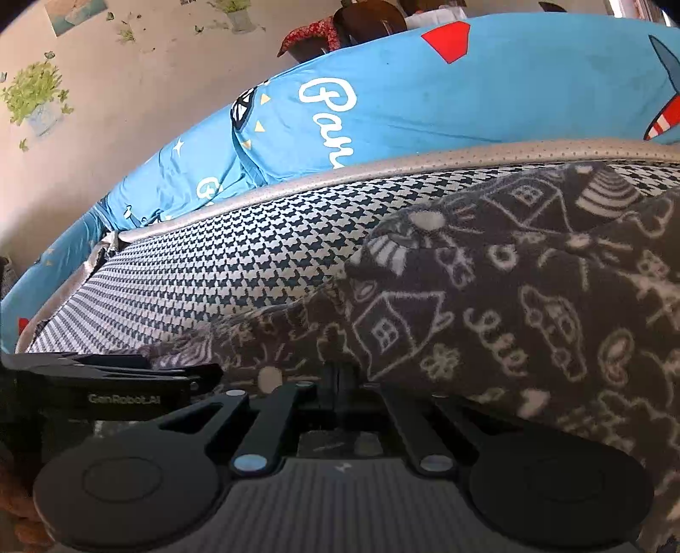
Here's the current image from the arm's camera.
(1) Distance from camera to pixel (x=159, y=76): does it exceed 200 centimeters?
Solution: No
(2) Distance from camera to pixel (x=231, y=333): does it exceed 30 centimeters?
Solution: No
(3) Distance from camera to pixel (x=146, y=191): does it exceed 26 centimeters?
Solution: Yes
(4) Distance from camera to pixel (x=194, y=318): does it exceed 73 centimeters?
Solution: No
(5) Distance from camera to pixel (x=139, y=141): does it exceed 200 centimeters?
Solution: No
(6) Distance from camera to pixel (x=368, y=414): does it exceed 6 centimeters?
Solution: Yes
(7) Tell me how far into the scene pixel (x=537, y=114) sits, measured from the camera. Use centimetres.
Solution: Looking through the camera, pixel (x=537, y=114) is about 24.8 centimeters away.
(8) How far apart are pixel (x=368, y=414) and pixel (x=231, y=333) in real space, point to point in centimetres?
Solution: Pixel (x=231, y=333) lies at a distance from pixel (x=368, y=414) of about 14.0 centimeters.
